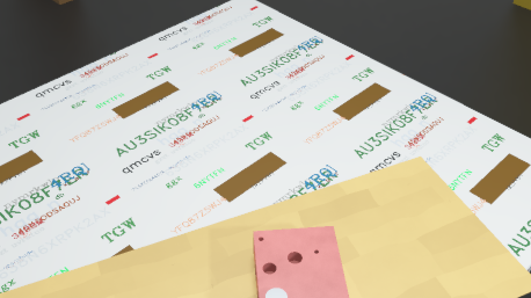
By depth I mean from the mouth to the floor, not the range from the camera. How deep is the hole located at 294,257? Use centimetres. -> 1.9cm.
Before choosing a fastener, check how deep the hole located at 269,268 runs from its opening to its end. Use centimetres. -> 1.8cm.
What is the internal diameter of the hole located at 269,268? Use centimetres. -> 1.8cm.
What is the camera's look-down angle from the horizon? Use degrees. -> 42 degrees.
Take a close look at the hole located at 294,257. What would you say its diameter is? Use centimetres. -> 2.0cm.
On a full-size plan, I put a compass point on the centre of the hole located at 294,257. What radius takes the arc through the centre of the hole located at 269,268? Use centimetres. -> 3.7cm.
